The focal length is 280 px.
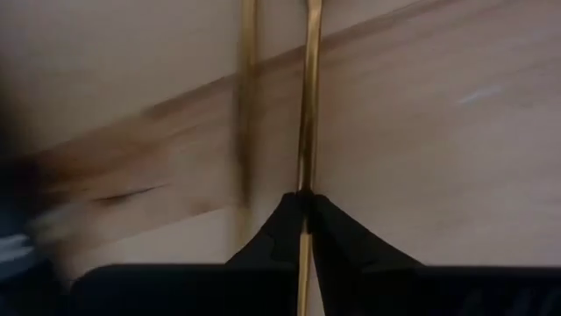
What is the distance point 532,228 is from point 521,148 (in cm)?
3.3

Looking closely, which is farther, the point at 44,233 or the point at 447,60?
the point at 44,233

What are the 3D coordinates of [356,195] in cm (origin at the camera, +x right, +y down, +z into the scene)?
(2.8, 1.3, 10.7)

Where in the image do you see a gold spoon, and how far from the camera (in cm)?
(308, 104), 9.7 cm

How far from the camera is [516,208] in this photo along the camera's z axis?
10.5 cm

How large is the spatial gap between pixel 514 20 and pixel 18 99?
0.560 ft

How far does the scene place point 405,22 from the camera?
90mm

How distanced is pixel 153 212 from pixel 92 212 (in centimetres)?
2.6

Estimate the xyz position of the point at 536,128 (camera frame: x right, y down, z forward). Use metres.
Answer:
(0.087, -0.011, 0.096)

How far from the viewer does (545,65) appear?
9.1 cm

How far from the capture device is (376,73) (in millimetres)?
94

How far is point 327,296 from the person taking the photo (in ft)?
0.259

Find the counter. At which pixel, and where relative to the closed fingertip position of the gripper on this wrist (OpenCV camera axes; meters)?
[438,132], offset (0.044, -0.029, -0.011)

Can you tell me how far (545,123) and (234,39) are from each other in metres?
0.109

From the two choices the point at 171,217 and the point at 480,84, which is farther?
the point at 171,217

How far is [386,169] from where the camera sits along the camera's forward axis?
10.3 cm

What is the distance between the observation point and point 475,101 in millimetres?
95

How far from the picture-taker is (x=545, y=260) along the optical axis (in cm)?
11.0
